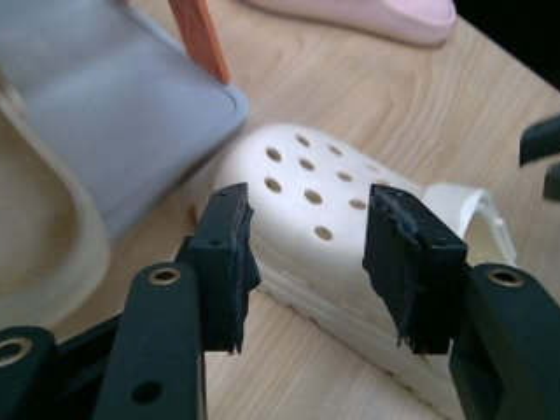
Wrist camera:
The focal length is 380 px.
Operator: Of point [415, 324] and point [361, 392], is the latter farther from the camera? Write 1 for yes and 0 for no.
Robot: 1
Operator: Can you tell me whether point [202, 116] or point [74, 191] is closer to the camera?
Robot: point [74, 191]
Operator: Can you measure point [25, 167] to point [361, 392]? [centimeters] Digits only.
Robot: 22.3
